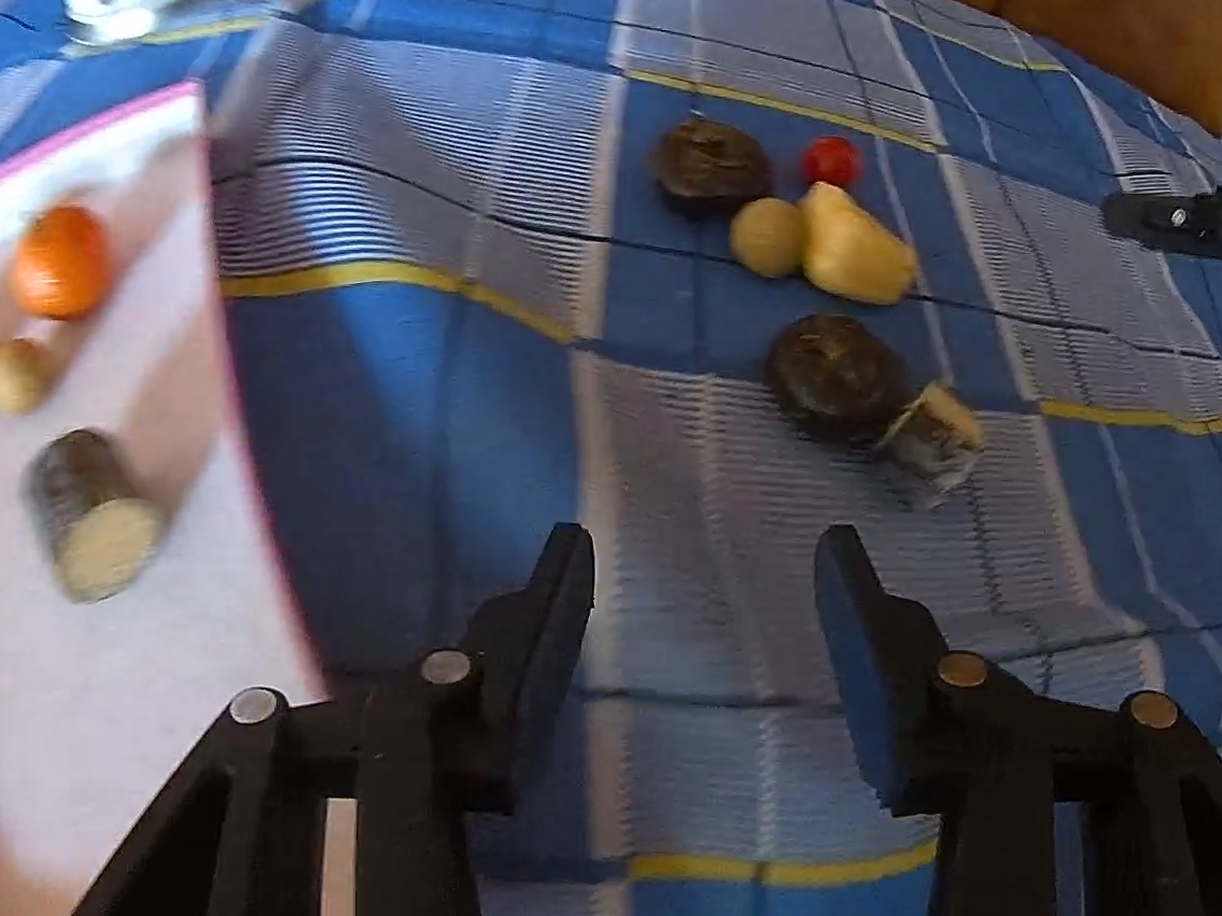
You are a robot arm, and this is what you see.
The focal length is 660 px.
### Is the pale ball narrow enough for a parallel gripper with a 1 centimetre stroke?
Nope

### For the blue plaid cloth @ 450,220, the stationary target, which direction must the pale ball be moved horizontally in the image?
left

